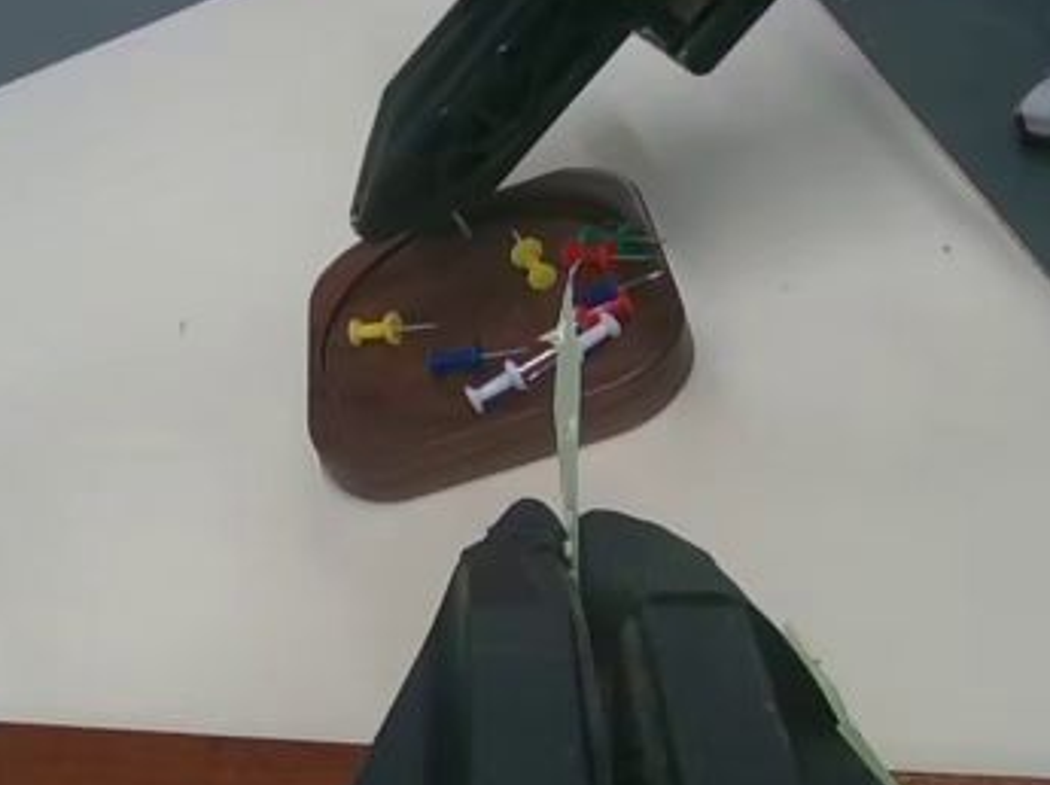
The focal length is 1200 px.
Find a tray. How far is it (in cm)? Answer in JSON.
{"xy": [385, 400], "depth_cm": 27.3}
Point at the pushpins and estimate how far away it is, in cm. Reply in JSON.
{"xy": [540, 266], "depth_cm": 28.1}
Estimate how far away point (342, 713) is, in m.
0.23
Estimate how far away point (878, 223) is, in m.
0.28
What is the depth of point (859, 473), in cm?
22.8
